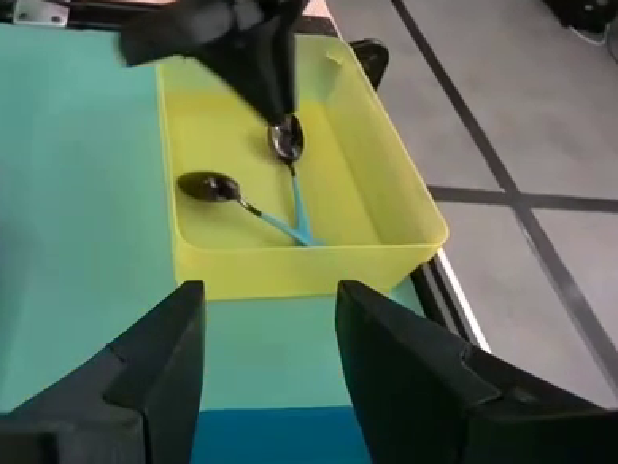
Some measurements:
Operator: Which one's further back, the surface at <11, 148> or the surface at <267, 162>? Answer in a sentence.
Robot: Between the surface at <11, 148> and the surface at <267, 162>, the one lying at greater depth is the surface at <267, 162>.
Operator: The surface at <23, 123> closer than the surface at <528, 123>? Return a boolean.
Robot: true
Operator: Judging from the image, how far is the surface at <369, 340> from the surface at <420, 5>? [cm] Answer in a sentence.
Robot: The direct distance between the surface at <369, 340> and the surface at <420, 5> works out to 307 cm.
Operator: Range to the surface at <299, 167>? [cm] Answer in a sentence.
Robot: Looking through the camera, the surface at <299, 167> is about 46 cm away.
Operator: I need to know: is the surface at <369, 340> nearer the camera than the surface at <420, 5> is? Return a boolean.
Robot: true
